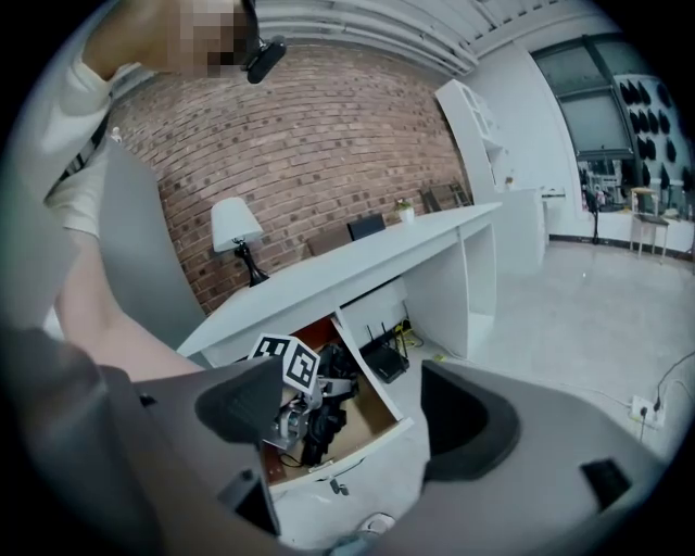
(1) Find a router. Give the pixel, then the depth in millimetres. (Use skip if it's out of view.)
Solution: (386,357), 920 mm
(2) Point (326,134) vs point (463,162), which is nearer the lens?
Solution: point (326,134)
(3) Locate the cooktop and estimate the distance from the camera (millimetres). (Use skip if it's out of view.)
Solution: skip
